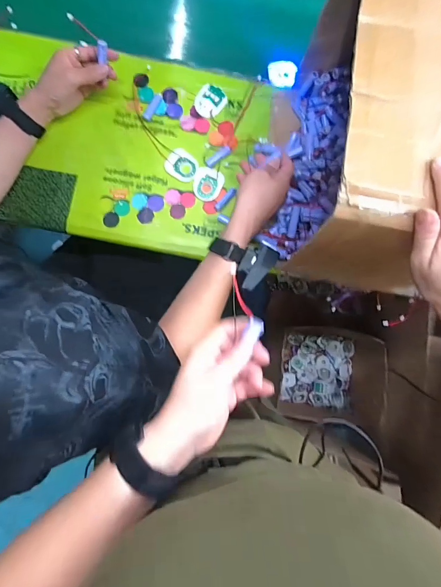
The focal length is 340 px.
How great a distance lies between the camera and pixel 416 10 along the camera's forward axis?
0.313m

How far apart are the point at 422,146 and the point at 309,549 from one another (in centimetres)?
32.4

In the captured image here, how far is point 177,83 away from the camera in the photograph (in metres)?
0.595

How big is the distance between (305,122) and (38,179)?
18.96 inches

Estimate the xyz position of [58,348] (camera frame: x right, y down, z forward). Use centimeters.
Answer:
(-11.4, 3.8, 23.3)

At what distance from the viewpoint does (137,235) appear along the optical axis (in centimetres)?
59.1

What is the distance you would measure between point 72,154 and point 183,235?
0.244m

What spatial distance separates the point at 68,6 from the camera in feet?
2.019

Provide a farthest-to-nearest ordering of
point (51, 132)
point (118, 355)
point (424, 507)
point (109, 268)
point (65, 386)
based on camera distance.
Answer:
point (424, 507) → point (109, 268) → point (51, 132) → point (118, 355) → point (65, 386)

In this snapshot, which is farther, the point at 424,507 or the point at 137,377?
the point at 424,507

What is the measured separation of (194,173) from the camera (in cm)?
59.3

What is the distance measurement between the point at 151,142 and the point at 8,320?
0.475 m

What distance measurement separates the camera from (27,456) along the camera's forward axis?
0.238 metres

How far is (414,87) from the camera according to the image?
0.309 meters

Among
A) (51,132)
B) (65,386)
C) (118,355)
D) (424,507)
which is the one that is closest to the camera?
(65,386)

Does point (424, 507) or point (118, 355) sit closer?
point (118, 355)

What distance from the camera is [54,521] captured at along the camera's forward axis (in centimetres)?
27.2

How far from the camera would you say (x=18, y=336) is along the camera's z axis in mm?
216

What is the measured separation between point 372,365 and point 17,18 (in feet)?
4.458

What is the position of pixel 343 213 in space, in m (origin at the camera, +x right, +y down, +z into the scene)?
(0.111, -0.074, 0.309)

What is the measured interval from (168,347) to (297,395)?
101.3 cm

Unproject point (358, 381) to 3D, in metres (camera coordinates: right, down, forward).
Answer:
(0.504, 0.319, 1.286)

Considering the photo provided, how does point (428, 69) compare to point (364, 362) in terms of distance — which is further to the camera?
point (364, 362)
